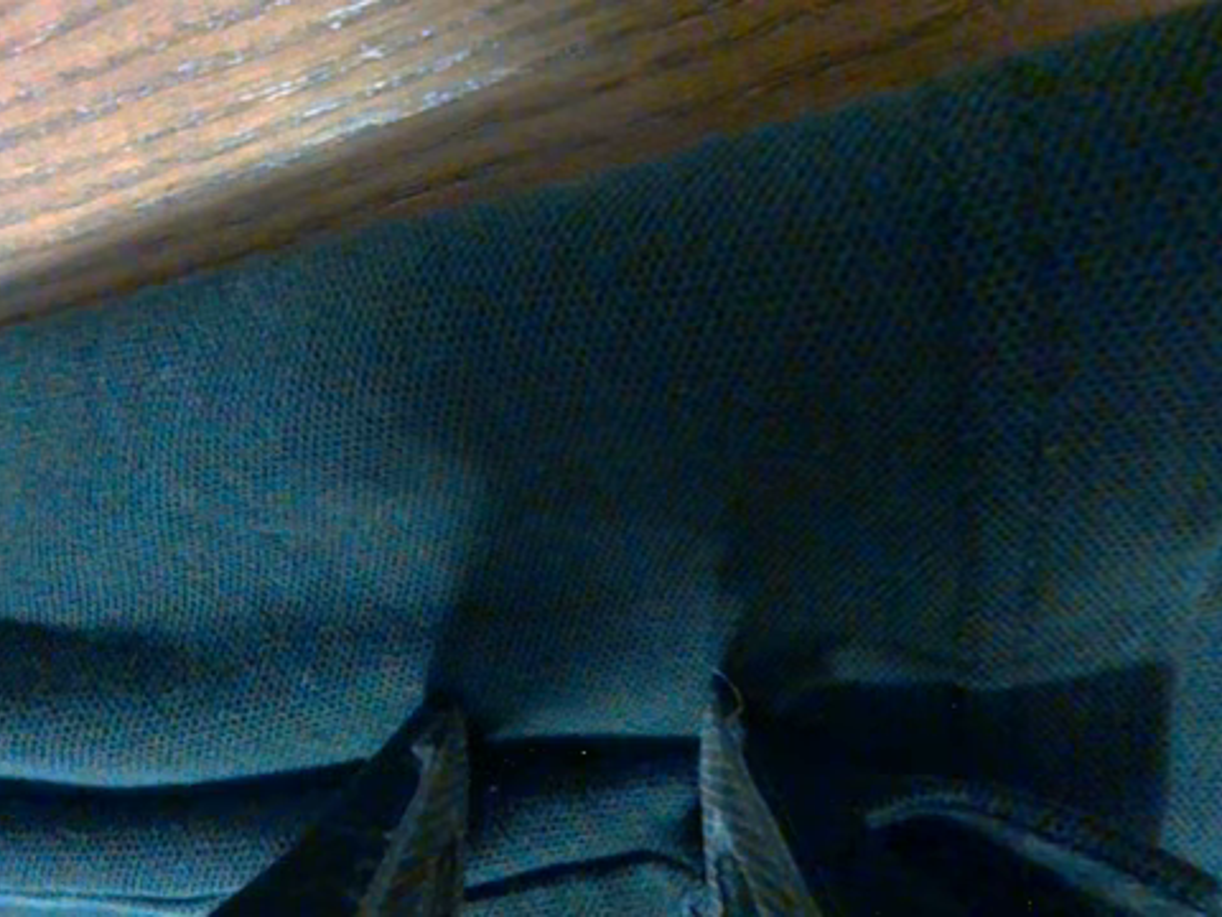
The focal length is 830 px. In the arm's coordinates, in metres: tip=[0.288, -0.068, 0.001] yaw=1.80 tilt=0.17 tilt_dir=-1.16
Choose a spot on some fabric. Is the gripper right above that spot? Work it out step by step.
Fabric: pixel (821, 408)
Going straight down, the gripper lands at: (582, 733)
Error right in the picture ≈ 0.022 m
Error up in the picture ≈ 0.044 m
Picture right, in the arm's axes = (cos(yaw), sin(yaw)) = (cos(1.80), sin(1.80)) = (-0.227, 0.974)
Picture up, in the arm's axes = (-sin(yaw), cos(yaw)) = (-0.974, -0.227)
Move = error right * picture right + error up * picture up = 0.022 * (-0.227, 0.974) + 0.044 * (-0.974, -0.227) = (-0.048, 0.011) m
Goal = tip + move = (0.288, -0.068) + (-0.048, 0.011) = (0.240, -0.057) m
Distance to move = sqrt((-0.048)^2 + 0.011^2) = 0.049 m
Lined up (within 0.02 m)? 0.049 >= 0.02, so no
